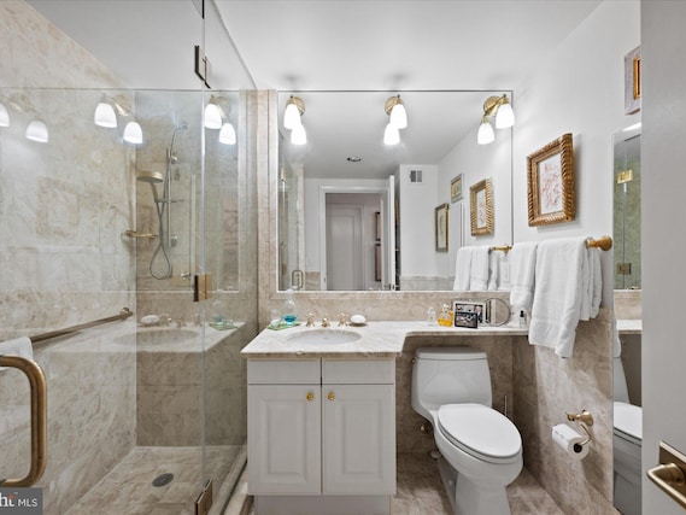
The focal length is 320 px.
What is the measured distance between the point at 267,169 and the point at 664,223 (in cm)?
198

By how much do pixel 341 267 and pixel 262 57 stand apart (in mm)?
1296

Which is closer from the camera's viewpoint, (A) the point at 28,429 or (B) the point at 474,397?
(A) the point at 28,429

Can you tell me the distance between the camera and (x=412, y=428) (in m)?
2.09

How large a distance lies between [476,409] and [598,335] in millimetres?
679

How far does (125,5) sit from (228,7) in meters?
0.50

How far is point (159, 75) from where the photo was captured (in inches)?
48.0

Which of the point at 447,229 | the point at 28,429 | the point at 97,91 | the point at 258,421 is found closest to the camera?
the point at 28,429

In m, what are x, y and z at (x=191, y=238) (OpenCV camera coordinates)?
(-0.64, -0.08, 1.35)

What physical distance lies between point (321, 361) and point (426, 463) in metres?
1.11

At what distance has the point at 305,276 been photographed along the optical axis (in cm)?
213

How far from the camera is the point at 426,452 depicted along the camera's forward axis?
2.07 m

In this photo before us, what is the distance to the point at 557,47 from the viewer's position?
5.42 feet

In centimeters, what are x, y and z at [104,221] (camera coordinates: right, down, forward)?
(-85, -13, 116)

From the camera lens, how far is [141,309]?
1.28 meters

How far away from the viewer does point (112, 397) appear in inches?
47.6

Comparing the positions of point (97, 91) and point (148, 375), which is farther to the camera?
point (148, 375)

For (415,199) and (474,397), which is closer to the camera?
(474,397)

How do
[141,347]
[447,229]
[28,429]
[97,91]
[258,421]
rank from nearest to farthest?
[28,429], [97,91], [141,347], [258,421], [447,229]

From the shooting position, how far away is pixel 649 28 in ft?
1.69

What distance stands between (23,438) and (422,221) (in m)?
2.02

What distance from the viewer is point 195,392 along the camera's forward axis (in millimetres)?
1415

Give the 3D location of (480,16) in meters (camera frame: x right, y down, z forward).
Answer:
(0.63, -1.10, 1.47)
